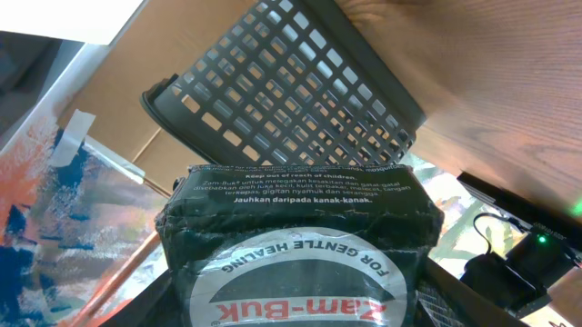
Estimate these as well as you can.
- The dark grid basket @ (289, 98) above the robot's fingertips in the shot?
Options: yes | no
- yes
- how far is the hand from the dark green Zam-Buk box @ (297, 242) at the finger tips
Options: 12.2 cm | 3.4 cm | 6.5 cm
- 3.4 cm
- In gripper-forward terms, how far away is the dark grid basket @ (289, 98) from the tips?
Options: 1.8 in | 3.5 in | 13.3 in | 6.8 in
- 13.3 in
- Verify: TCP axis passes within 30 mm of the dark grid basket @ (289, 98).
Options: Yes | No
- Yes
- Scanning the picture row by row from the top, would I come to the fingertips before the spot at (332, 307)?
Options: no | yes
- yes
